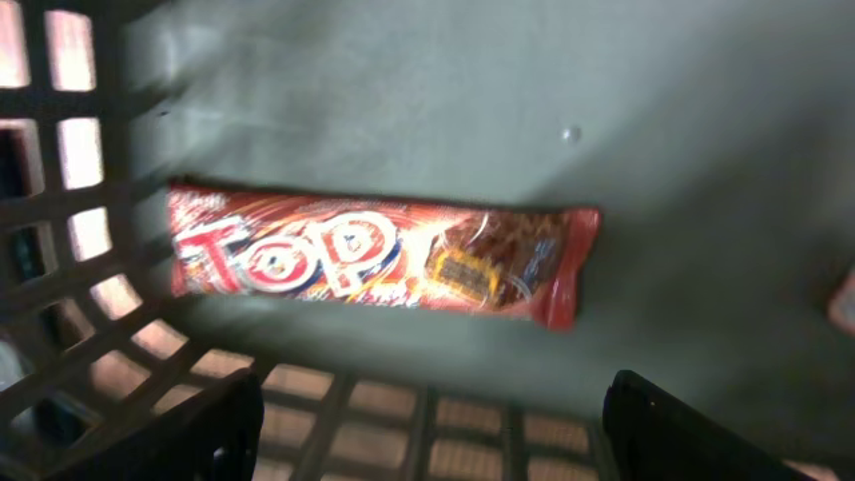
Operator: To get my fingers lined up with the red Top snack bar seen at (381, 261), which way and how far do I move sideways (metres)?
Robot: Left by 0.018m.
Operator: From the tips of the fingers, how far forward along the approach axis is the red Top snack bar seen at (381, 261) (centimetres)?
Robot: About 7.7cm.
